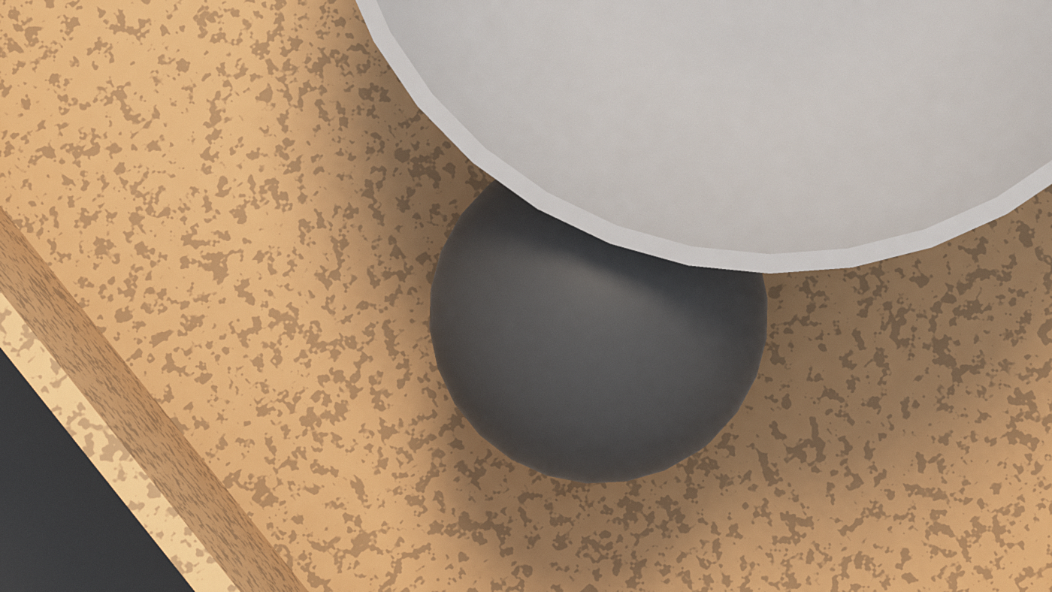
From this vantage point, how far off is the ball at (587, 343)? (Unit: millimetres) Number only.

392

How far from the point at (899, 463) is the ball at (587, 343)? (Unit: millimetres) Number only.

83

Estimate the camera's range to the point at (899, 463). (Unit: millimetres) Number only.

447

What depth would a depth sensor at the camera report for the point at (834, 98)? (Unit: millimetres) Number only.

410

Depth to the point at (270, 261), please. (Unit: millimetres) Number only.

449

Less than 200mm from the camera: is that where the point at (1044, 375) is? Reply YES or NO.

NO

distance the point at (167, 464) and the point at (140, 93)
(Unit: millimetres) Number only.

81

